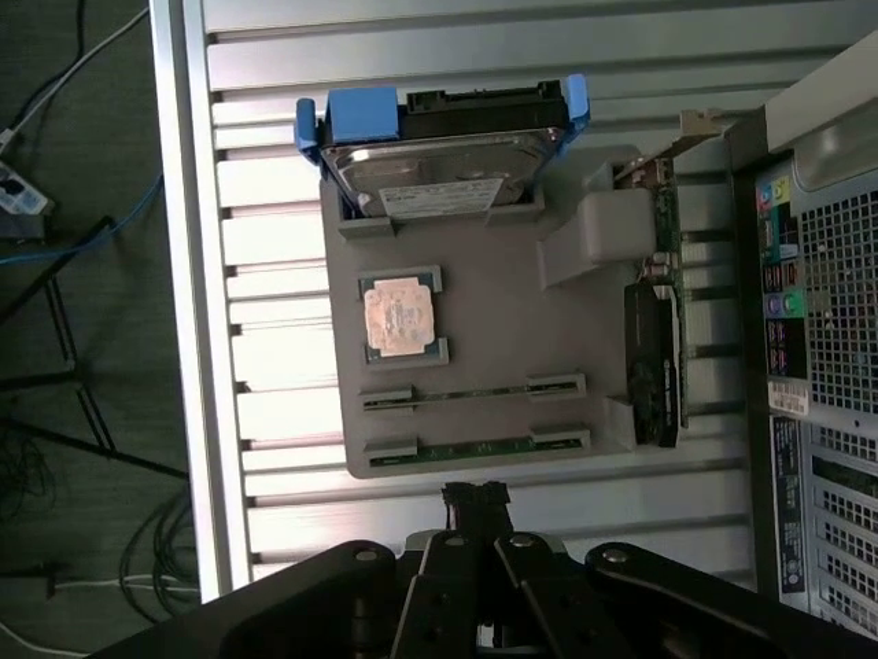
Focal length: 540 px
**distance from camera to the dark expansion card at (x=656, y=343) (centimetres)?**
Estimated at 29.4cm.

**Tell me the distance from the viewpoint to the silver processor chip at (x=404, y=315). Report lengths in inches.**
Somewhere near 13.7in.

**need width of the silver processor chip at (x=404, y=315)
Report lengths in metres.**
Something like 0.043m.

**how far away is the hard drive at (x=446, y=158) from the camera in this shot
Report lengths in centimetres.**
Depth: 23.0cm.

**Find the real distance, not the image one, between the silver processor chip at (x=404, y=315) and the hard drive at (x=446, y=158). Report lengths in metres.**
0.136m or so.

